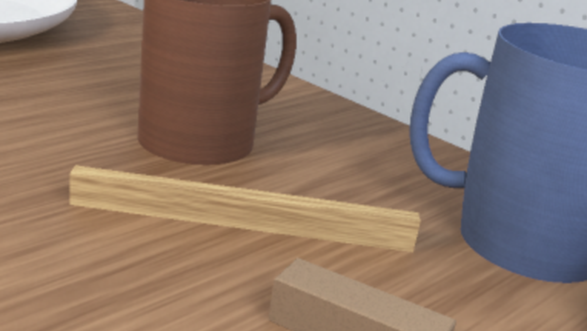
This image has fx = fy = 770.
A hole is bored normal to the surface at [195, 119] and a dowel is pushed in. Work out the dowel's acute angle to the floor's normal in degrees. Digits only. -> 90
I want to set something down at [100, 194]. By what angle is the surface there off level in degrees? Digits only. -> 90
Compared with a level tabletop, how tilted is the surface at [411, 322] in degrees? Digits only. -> 1
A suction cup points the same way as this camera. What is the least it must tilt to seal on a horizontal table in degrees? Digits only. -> 66
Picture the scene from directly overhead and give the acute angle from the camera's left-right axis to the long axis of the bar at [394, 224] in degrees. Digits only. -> 2
